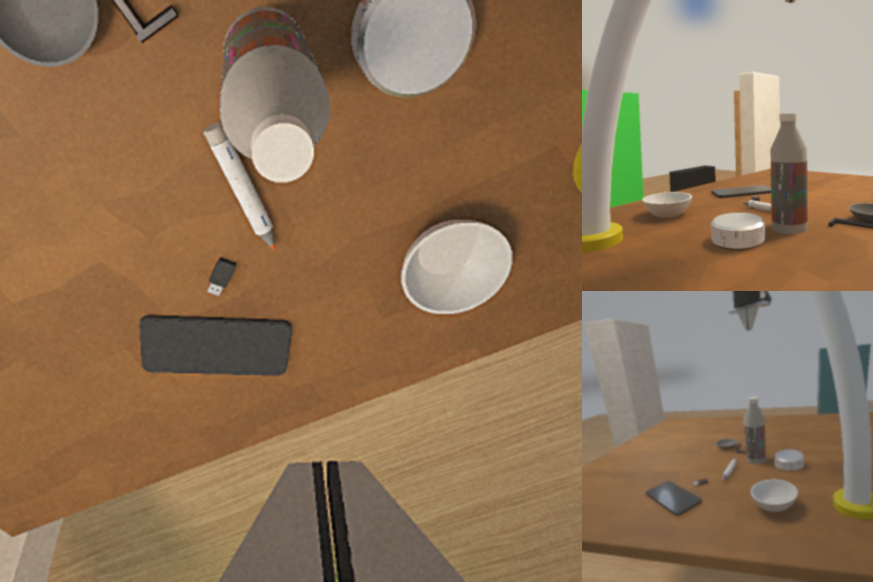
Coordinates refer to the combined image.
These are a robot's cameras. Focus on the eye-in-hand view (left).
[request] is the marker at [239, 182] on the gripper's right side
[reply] No.
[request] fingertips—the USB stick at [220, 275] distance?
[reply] 17.0 inches.
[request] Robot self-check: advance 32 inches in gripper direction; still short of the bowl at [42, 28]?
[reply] No.
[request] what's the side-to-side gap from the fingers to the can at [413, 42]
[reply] 3.7 inches to the right.
